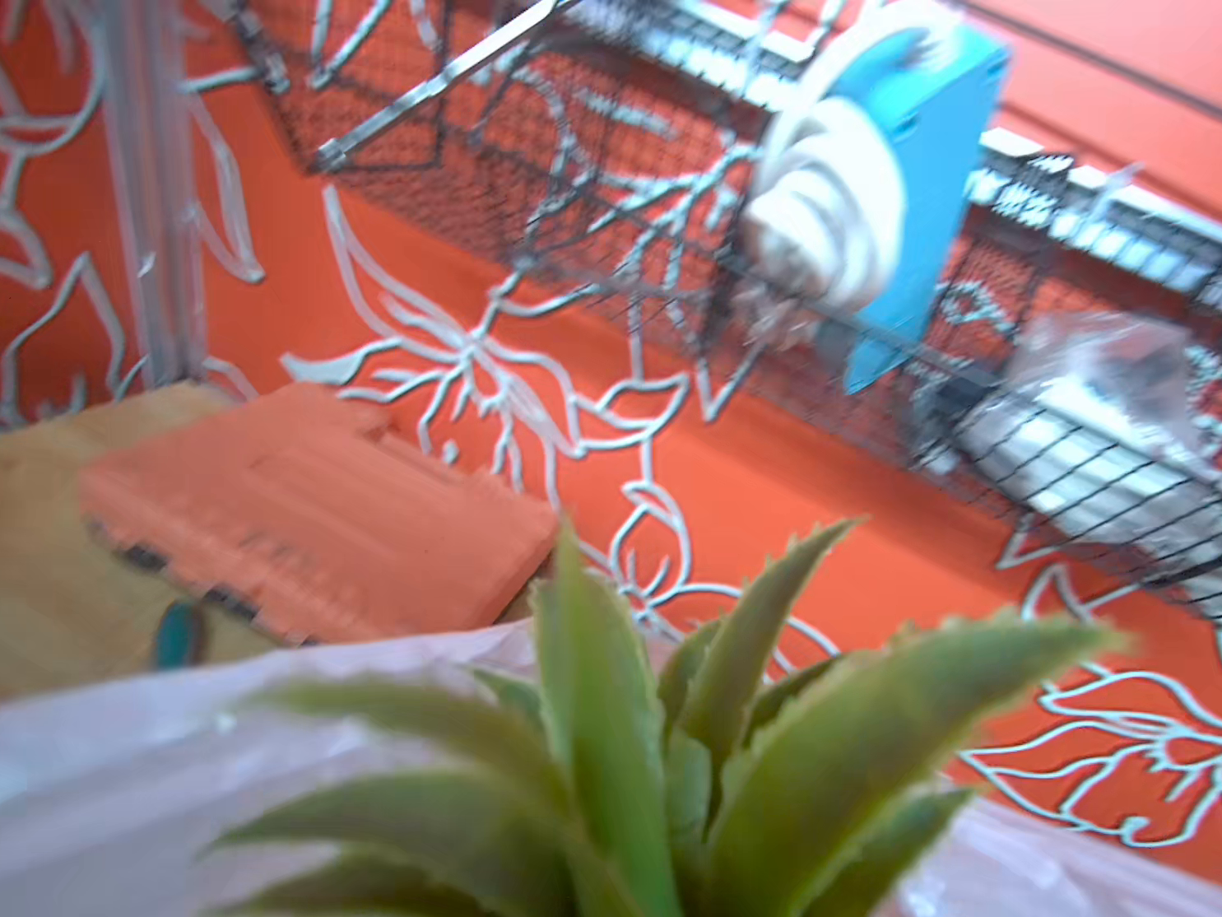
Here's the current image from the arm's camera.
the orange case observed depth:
15.1 in
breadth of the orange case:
10.5 in
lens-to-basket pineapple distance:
2.8 in
